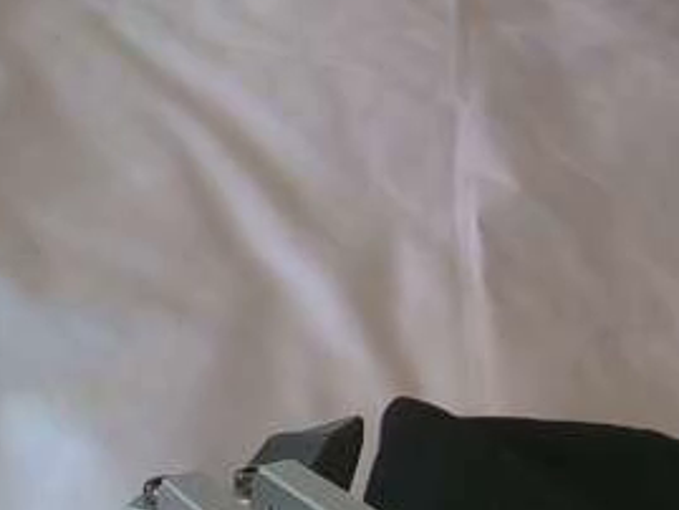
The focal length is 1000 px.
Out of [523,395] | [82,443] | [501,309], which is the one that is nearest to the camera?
[82,443]

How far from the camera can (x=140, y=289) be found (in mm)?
321

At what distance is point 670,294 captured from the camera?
18.05 inches

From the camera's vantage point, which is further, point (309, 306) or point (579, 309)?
point (579, 309)

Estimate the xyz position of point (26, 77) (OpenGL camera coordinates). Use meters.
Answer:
(-0.116, 0.068, -0.403)

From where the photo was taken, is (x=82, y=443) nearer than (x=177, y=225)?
Yes

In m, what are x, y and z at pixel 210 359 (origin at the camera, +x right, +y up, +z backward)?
(-0.036, -0.030, -0.304)

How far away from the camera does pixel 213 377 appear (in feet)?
0.98

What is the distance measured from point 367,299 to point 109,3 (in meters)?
0.23

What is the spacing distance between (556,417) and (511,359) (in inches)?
1.16

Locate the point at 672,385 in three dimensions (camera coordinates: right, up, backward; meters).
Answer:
(0.135, -0.053, -0.391)

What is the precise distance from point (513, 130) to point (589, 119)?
103 mm

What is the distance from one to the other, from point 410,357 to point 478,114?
0.22m

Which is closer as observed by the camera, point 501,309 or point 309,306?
point 309,306

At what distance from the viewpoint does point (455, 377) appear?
329mm

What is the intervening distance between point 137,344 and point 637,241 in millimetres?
284

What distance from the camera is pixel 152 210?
360 millimetres

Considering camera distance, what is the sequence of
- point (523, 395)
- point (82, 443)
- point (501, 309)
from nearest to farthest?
point (82, 443)
point (523, 395)
point (501, 309)

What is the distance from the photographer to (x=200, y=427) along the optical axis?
0.28m

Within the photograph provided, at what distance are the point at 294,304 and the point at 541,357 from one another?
92mm

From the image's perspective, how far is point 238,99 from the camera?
1.499 feet

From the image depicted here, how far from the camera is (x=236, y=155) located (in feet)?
1.36

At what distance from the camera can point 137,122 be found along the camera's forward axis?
1.341 ft
